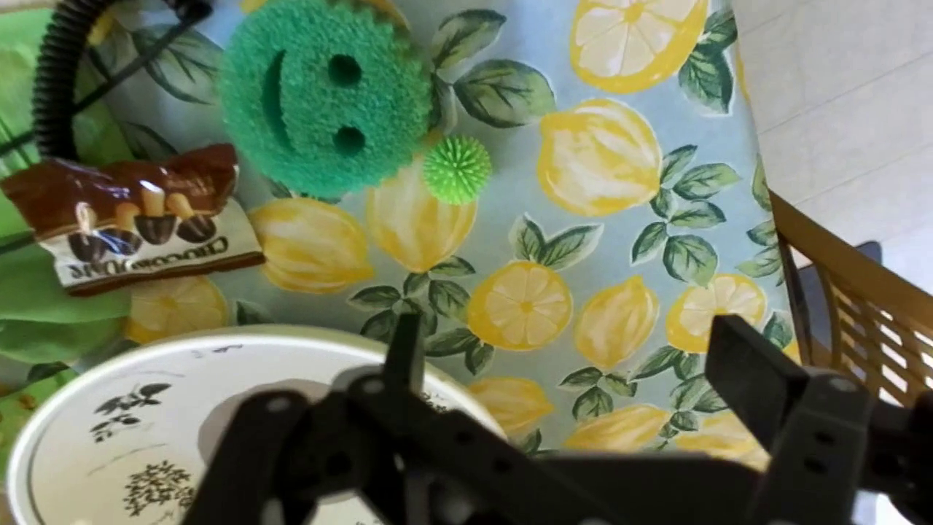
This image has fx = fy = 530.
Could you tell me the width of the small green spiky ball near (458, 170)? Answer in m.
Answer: About 0.038 m.
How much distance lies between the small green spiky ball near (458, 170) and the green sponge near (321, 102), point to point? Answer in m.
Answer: About 0.076 m.
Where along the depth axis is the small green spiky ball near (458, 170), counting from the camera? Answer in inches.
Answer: About 11.2 in.
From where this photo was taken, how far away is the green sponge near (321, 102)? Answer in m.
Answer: About 0.251 m.
